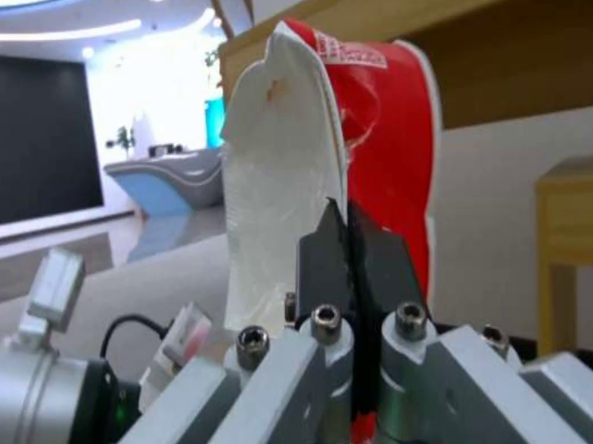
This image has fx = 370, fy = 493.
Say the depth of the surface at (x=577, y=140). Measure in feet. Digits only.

3.3

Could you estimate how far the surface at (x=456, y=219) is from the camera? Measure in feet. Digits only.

4.2

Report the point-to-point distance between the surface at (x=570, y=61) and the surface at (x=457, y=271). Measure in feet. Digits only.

2.2

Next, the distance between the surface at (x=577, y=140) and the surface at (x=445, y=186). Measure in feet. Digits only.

1.3

